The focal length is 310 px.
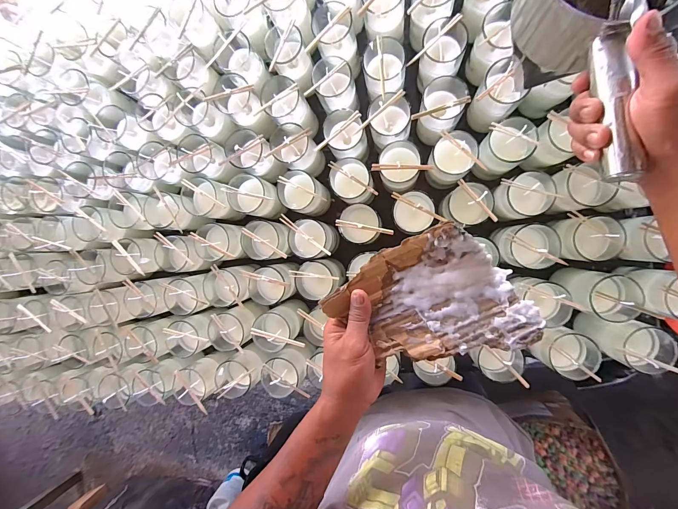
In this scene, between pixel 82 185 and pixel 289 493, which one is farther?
pixel 82 185

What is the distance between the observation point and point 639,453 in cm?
115.5

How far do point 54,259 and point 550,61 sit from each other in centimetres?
86.1

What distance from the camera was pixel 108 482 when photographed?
1.47m

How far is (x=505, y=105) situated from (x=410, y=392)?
0.52 meters

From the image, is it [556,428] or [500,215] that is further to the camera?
[556,428]

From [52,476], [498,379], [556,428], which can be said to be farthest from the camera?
[52,476]

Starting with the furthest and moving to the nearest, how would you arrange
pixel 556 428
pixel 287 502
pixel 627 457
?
pixel 627 457
pixel 556 428
pixel 287 502

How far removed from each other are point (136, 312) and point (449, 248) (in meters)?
0.58

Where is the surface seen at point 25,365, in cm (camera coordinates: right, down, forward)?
(-60.9, 21.6, 61.3)

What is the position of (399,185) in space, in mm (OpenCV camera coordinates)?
(105, -120, 541)

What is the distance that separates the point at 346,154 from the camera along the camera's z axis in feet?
1.71

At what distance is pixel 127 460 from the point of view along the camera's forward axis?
1.49m

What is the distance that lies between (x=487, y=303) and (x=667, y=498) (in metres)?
1.52

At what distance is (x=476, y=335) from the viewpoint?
12.06 inches

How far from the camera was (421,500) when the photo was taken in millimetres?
313

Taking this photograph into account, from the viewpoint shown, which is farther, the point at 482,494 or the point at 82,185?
the point at 82,185

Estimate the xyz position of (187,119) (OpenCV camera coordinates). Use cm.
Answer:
(-28.0, -25.1, 58.1)

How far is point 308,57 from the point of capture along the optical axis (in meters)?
0.56

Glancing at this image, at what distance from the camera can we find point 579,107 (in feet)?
0.92

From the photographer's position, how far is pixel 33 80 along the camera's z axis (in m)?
0.65

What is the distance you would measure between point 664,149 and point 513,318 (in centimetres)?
17.8

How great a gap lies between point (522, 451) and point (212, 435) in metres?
1.38
